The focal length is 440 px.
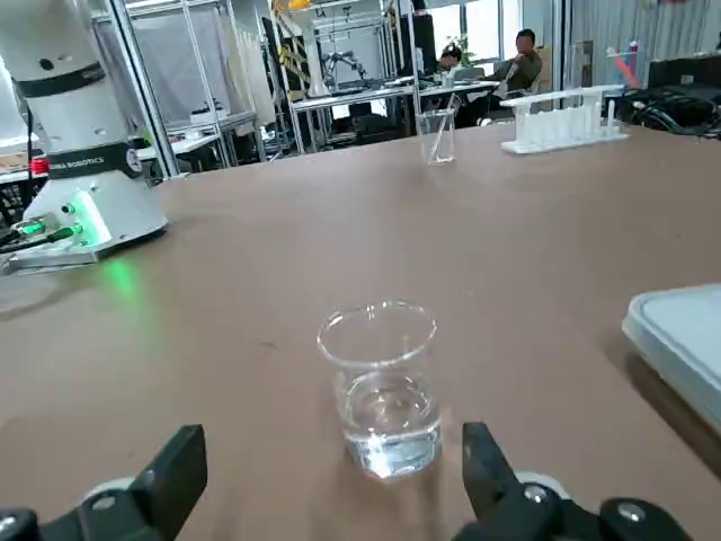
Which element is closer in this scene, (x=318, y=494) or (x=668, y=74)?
(x=318, y=494)

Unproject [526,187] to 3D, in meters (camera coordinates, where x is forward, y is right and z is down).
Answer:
(0.645, 0.244, -0.126)

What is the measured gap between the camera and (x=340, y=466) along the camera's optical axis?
23.0cm

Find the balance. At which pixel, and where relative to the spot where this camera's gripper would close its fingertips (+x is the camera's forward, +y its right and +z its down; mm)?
[682,339], offset (69, 175, -20)

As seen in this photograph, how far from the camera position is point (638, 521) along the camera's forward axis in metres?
0.087

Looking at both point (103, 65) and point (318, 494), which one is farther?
point (103, 65)

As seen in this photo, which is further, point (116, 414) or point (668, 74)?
point (668, 74)

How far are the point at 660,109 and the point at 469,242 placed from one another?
713 mm

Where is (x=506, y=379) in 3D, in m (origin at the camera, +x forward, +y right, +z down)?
(0.272, 0.090, 0.067)

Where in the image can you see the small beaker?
[379,388]

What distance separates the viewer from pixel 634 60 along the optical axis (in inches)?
42.79

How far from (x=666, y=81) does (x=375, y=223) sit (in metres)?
0.936

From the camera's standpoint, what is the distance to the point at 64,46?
0.556m

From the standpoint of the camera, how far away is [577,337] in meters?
0.299

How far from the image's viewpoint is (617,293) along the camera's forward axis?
0.343 metres

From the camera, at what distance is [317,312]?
1.278 ft

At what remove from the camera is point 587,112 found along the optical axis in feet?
2.784

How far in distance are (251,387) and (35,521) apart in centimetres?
20.5

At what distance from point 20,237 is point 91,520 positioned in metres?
0.645
